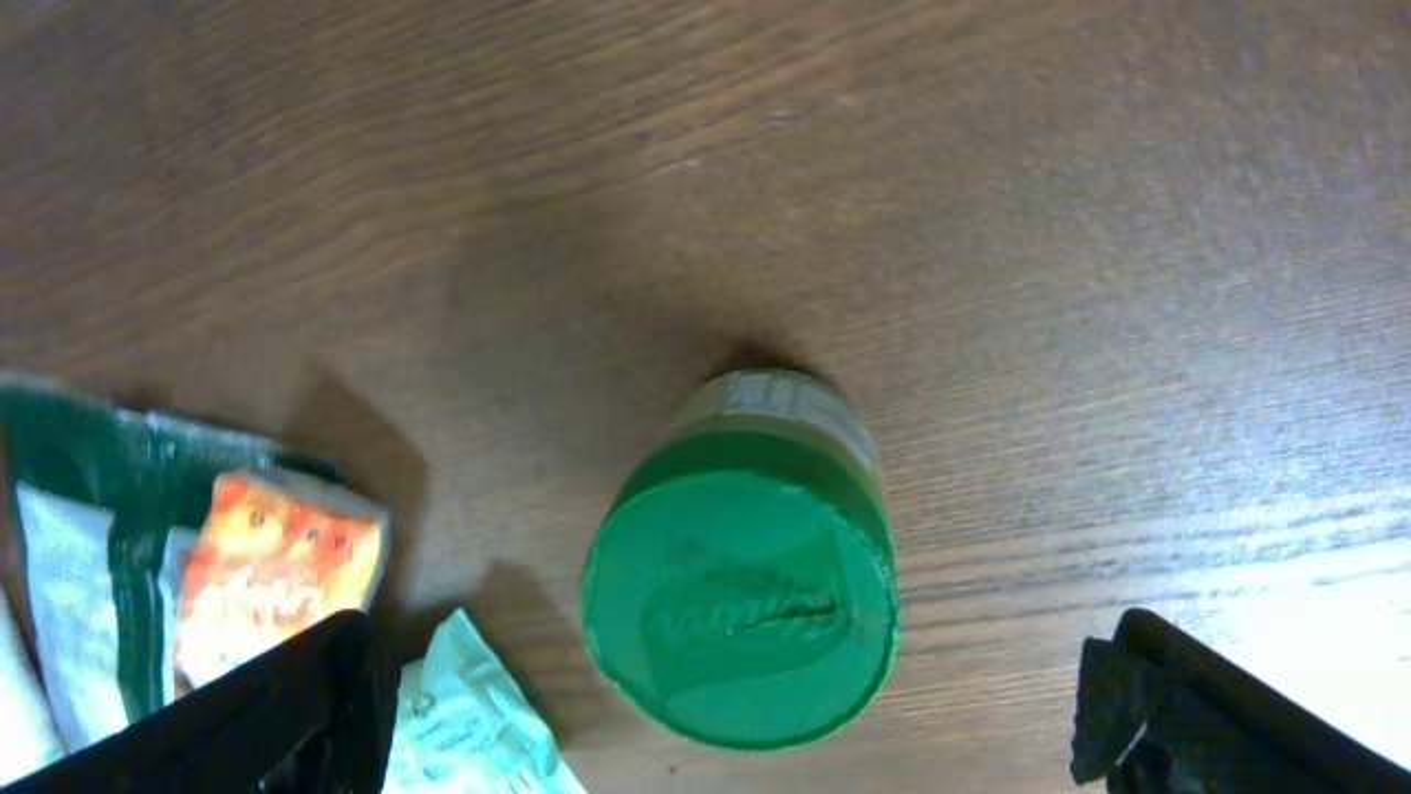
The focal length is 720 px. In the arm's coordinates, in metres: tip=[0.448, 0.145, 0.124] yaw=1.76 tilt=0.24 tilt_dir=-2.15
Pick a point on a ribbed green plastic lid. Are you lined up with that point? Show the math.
Ribbed green plastic lid: at (741, 614)
Where the gripper would land: (738, 518)
Offset right in the image ~ 0.001 m
Offset up in the image ~ -0.021 m
Image right, in the arm's axes = (cos(yaw), sin(yaw)) = (cos(1.76), sin(1.76)) = (-0.188, 0.982)
Image up, in the arm's axes = (-sin(yaw), cos(yaw)) = (-0.982, -0.188)
Move = offset right * image right + offset up * image up = 0.001 * (-0.188, 0.982) + (-0.021) * (-0.982, -0.188) = (0.020, 0.005) m
New position = tip + move = (0.448, 0.145) + (0.020, 0.005) = (0.468, 0.150) m
Distance to move = sqrt(0.020**2 + 0.005**2) = 0.021 m
Lined up (within 0.02 m)? 0.021 >= 0.02, so no
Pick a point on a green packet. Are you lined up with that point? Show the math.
Green packet: at (111, 466)
Where the gripper would land: (738, 518)
Offset right in the image ~ -0.244 m
Offset up in the image ~ -0.037 m (measured in the arm's xy plane; from this camera angle, the point appears above the landing spot)
Image right, in the arm's axes = (cos(yaw), sin(yaw)) = (cos(1.76), sin(1.76)) = (-0.188, 0.982)
Image up, in the arm's axes = (-sin(yaw), cos(yaw)) = (-0.982, -0.188)
Move = offset right * image right + offset up * image up = -0.244 * (-0.188, 0.982) + (-0.037) * (-0.982, -0.188) = (0.082, -0.233) m
New position = tip + move = (0.448, 0.145) + (0.082, -0.233) = (0.530, -0.088) m
Distance to move = sqrt(0.082**2 + (-0.233)**2) = 0.247 m
Lined up (within 0.02 m)? 0.247 >= 0.02, so no
